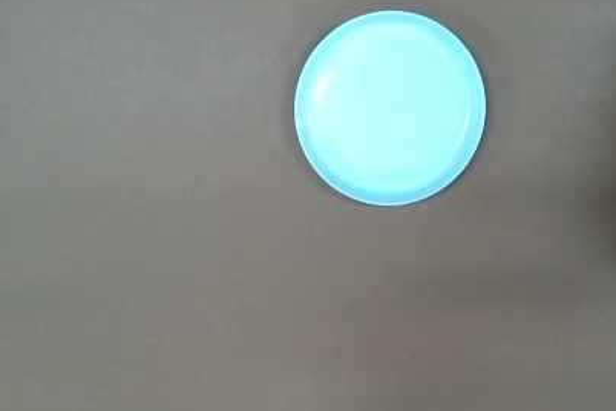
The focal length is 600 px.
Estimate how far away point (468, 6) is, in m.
0.574
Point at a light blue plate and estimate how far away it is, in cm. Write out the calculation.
Position in the image: (391, 91)
Edge pixels: (389, 11), (389, 204)
Size in pixels = 204 − 11 = 193 px
True size ≈ 18.5 cm
Distance = focal length × true size ÷ size in pixels = 600 × 18.5 ÷ 193 = 57.5 cm
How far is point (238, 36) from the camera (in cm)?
58.5
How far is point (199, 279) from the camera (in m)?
0.638
